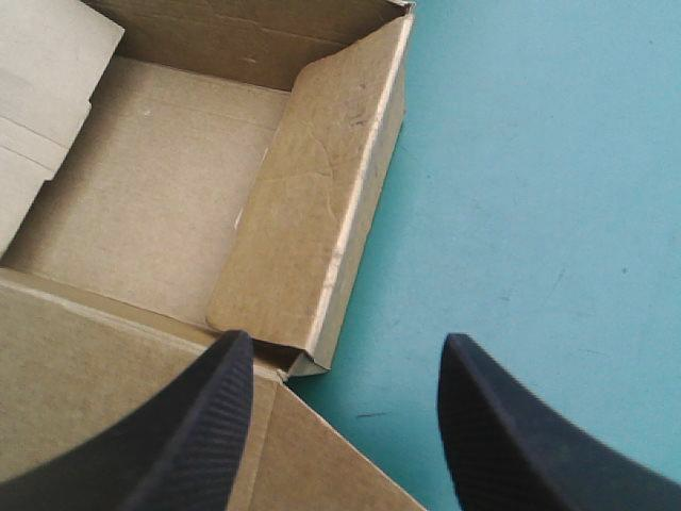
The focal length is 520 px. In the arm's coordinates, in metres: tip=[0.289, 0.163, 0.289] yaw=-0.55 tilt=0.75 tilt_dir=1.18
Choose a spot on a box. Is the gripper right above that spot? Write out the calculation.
Box: pixel (206, 208)
Going straight down, the gripper lands at: (386, 413)
Error right in the image: about -0.120 m
Error up in the image: about 0.128 m
Image right, in the arm's axes = (cos(yaw), sin(yaw)) = (cos(-0.55), sin(-0.55)) = (0.853, -0.523)
Image up, in the arm's axes = (-sin(yaw), cos(yaw)) = (0.523, 0.853)
Move = error right * image right + error up * image up = -0.120 * (0.853, -0.523) + 0.128 * (0.523, 0.853) = (-0.035, 0.172) m
New position = tip + move = (0.289, 0.163) + (-0.035, 0.172) = (0.254, 0.335) m
Distance to move = sqrt((-0.035)^2 + 0.172^2) = 0.176 m
Lined up (within 0.02 m)? 0.176 >= 0.02, so no
